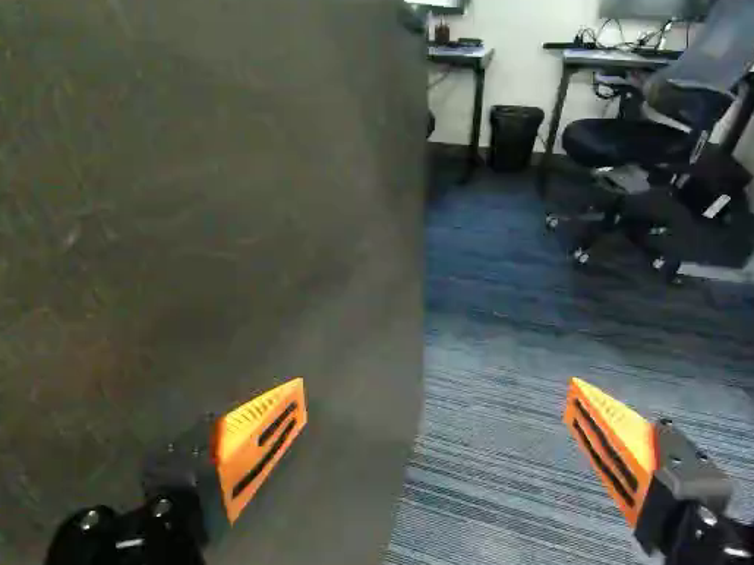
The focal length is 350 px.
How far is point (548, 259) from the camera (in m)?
1.745
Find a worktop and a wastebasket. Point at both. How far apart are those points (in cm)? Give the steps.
Worktop: pixel (612, 59), depth ≈ 178.5 cm
Wastebasket: pixel (516, 138), depth ≈ 244.1 cm
Gap in the image plane ≈ 35.1 cm
Depth gap = 244.1 − 178.5 = 65.6 cm
Straight-line distance = √(gap in the image plane² + depth gap²) = √(35.1² + 65.6²) = 74.4 cm
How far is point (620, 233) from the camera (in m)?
1.926
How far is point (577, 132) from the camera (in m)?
1.562
